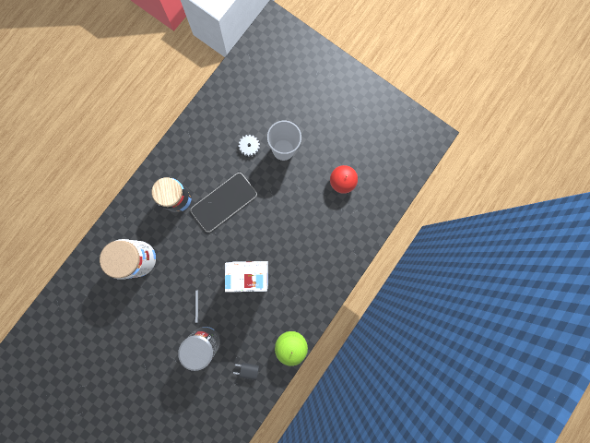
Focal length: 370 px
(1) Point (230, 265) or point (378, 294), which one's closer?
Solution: point (230, 265)
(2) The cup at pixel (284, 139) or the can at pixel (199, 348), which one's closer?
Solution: can
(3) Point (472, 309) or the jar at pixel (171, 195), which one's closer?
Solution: jar at pixel (171, 195)
